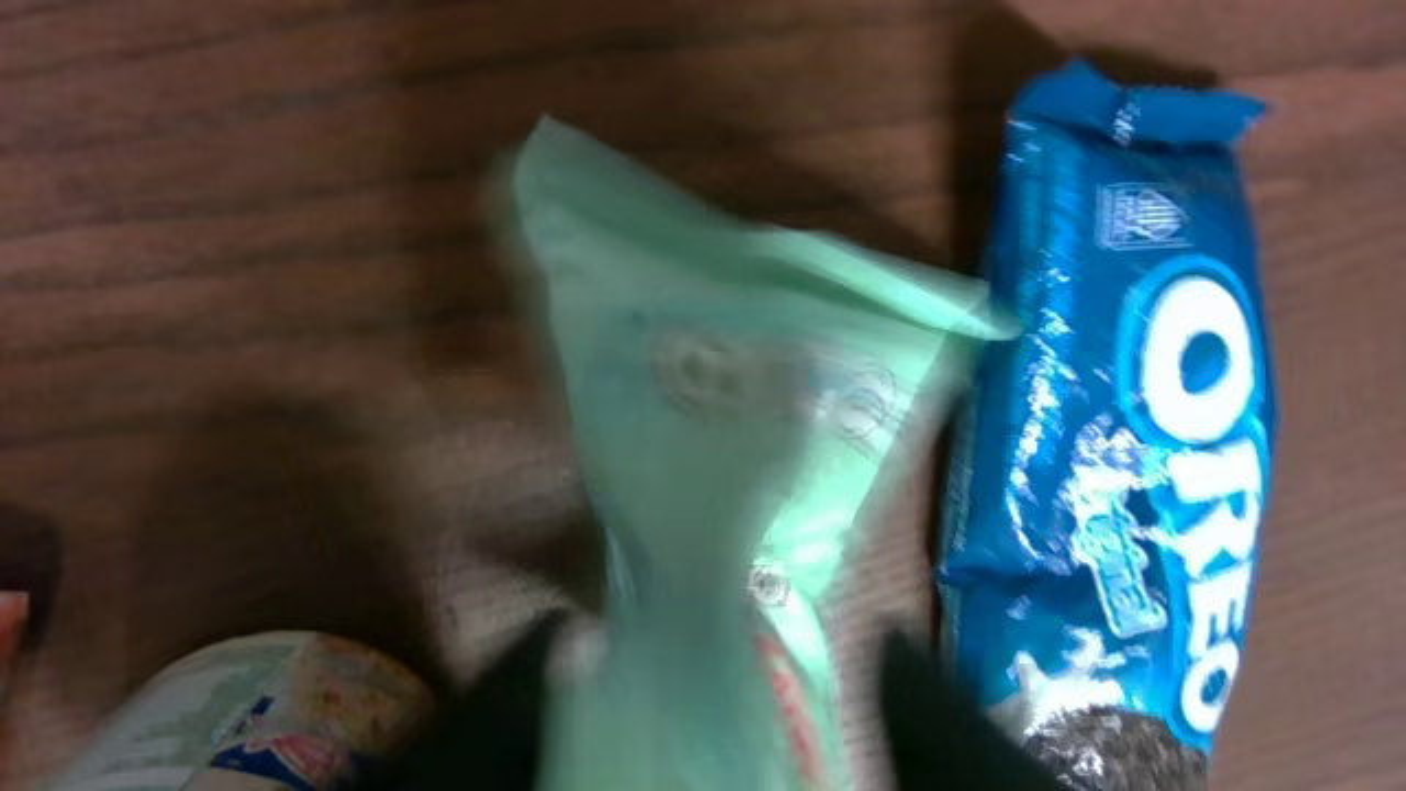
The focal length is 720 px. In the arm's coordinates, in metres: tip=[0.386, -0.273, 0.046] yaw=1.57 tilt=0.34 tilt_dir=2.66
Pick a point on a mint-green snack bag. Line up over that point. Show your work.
Mint-green snack bag: pixel (728, 418)
Going straight down, the gripper lands at: (671, 554)
Offset right in the image ≈ 0.010 m
Offset up in the image ≈ 0.024 m
Image right, in the arm's axes = (cos(yaw), sin(yaw)) = (cos(1.57), sin(1.57)) = (0.001, 1.000)
Image up, in the arm's axes = (-sin(yaw), cos(yaw)) = (-1.000, 0.001)
Move = offset right × image right + offset up × image up = 0.010 × (0.001, 1.000) + 0.024 × (-1.000, 0.001) = (-0.024, 0.010) m
Goal = tip + move = (0.386, -0.273) + (-0.024, 0.010) = (0.362, -0.263) m
Distance to move = √((-0.024)² + 0.010²) = 0.026 m
Lined up before moving (within 0.02 m)? 0.026 ≥ 0.02, so no
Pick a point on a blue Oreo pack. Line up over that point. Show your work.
Blue Oreo pack: pixel (1143, 440)
Going straight down, the gripper lands at: (671, 554)
Offset right in the image ≈ 0.084 m
Offset up in the image ≈ 0.021 m
Image right, in the arm's axes = (cos(yaw), sin(yaw)) = (cos(1.57), sin(1.57)) = (0.001, 1.000)
Image up, in the arm's axes = (-sin(yaw), cos(yaw)) = (-1.000, 0.001)
Move = offset right × image right + offset up × image up = 0.084 × (0.001, 1.000) + 0.021 × (-1.000, 0.001) = (-0.021, 0.084) m
Goal = tip + move = (0.386, -0.273) + (-0.021, 0.084) = (0.365, -0.189) m
Distance to move = √((-0.021)² + 0.084²) = 0.087 m
Lined up before moving (within 0.02 m)? 0.087 ≥ 0.02, so no
